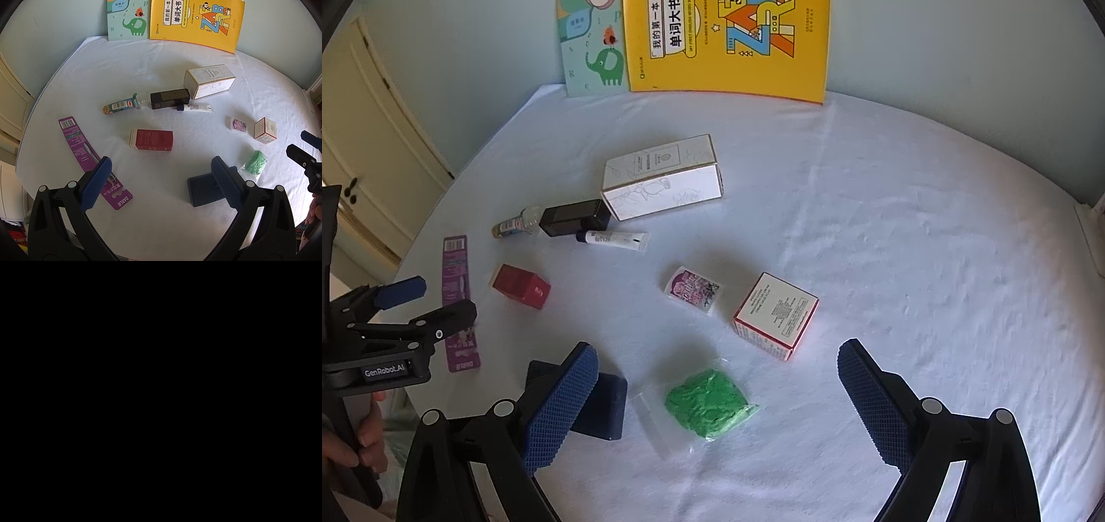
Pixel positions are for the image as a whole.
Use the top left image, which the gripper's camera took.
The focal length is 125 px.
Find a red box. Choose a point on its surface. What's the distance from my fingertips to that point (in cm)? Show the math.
Where the fingertips would meet: at (162, 157), depth ≈ 13.1 cm
Red box: at (153, 140), depth ≈ 19.4 cm
Ahead = object depth − fingertip depth = 19.4 − 13.1 = 6.3 cm
Right of the fingertips ≈ -1.3 cm
Down from the fingertips ≈ -1.2 cm
Total distance = √(ahead² + right² + down²) = √(6.3² + (-1.3)² + (-1.2)²) = 6.5 cm
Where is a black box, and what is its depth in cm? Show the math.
Pixel: (170, 98)
Edge pixels: (150, 101), (190, 95)
Apparent size = √((190 − 150)² + (101 − 95)²) = 40 px
Real size ≈ 7.8 cm
Depth = focal length × real size ÷ apparent size = 125 × 7.8 ÷ 40 = 24.4 cm
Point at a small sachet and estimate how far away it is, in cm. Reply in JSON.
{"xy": [239, 125], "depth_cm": 22.9}
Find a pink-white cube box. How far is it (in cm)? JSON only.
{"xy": [265, 130], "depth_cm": 18.7}
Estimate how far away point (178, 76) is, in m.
0.291
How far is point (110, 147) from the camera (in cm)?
21.5
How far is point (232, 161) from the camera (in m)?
0.204
